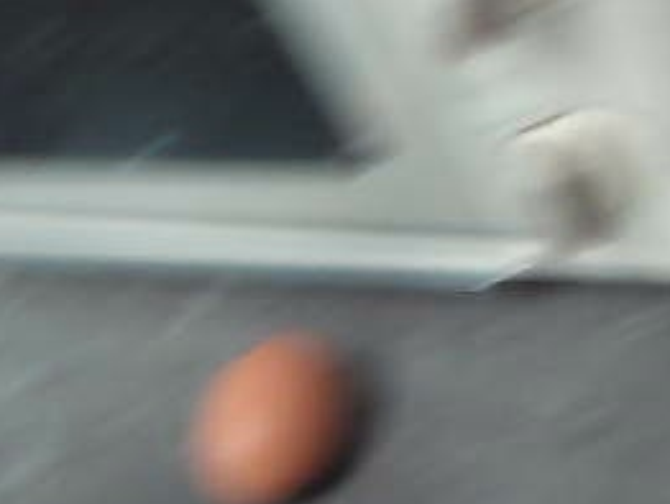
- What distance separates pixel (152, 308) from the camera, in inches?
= 18.2
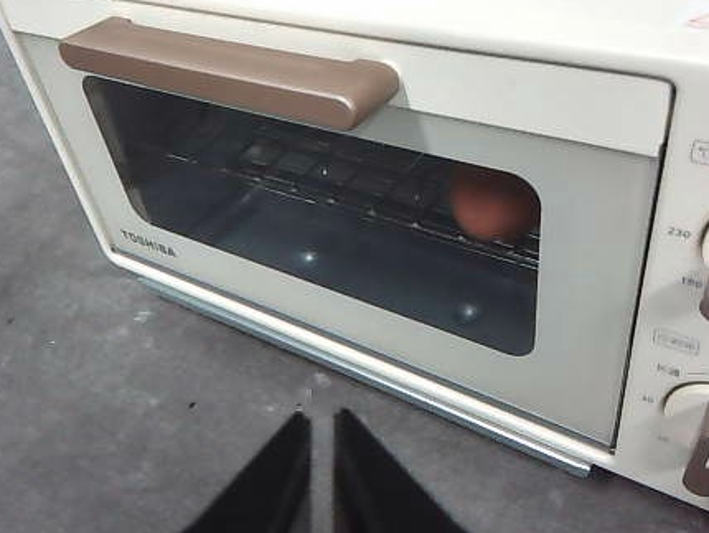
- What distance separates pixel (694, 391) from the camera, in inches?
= 9.8
